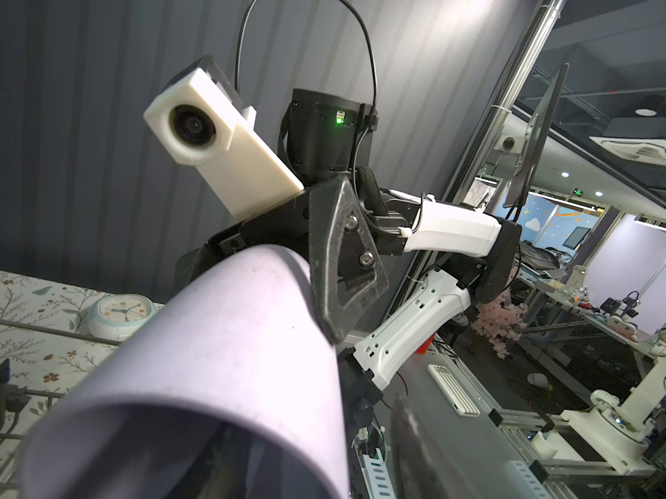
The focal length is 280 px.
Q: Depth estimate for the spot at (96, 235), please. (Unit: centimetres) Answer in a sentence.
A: From the viewpoint of this photo, the spot at (96, 235) is 55.5 cm away.
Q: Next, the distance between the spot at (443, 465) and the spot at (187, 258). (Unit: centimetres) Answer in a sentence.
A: The straight-line distance between the spot at (443, 465) and the spot at (187, 258) is 16.6 cm.
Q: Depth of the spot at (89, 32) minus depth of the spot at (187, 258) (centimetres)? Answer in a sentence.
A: Seen from the camera, the spot at (89, 32) lies further off than the spot at (187, 258) by about 26.9 cm.
